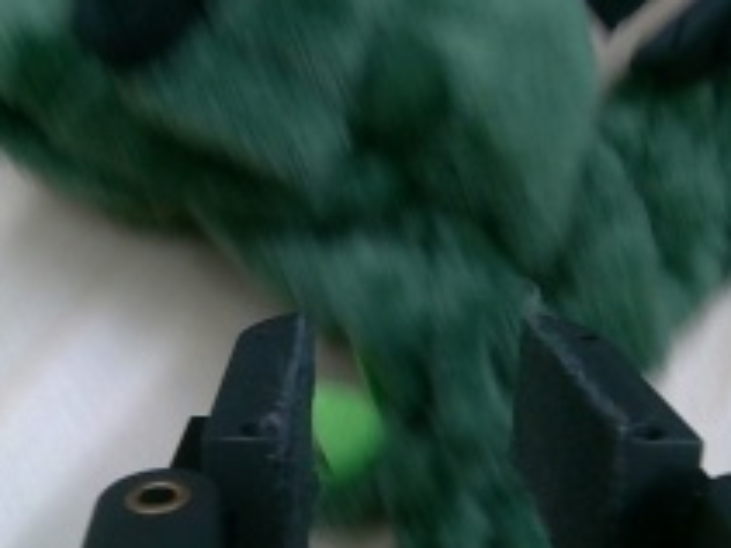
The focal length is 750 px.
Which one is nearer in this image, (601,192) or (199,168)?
(199,168)

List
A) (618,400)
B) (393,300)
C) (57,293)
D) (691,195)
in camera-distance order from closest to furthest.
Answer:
(618,400) < (393,300) < (57,293) < (691,195)

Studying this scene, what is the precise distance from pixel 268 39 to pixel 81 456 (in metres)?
0.099

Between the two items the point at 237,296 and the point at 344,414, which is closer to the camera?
the point at 344,414

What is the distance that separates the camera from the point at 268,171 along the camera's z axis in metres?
0.156

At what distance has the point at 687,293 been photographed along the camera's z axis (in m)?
0.207

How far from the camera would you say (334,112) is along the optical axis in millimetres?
154

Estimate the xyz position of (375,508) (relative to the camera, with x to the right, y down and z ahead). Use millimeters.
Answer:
(2, 53, 167)

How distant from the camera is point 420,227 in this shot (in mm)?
169

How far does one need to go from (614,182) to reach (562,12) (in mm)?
49

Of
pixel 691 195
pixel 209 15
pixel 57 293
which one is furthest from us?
pixel 691 195

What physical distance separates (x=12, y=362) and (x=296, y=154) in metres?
0.086

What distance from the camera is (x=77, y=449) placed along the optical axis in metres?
0.167

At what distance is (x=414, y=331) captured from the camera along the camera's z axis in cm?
16.3

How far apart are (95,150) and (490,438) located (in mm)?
106

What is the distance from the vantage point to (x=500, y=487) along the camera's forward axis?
0.483 feet

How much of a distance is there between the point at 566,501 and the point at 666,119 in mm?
167

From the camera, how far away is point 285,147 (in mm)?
152

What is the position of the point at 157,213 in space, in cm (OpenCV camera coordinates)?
(-5.3, -1.5, 19.3)

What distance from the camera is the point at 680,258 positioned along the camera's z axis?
0.208 metres

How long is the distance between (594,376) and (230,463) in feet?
0.136

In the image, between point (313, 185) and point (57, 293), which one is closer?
point (313, 185)

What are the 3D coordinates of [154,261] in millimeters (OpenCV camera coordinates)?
(-55, -3, 195)
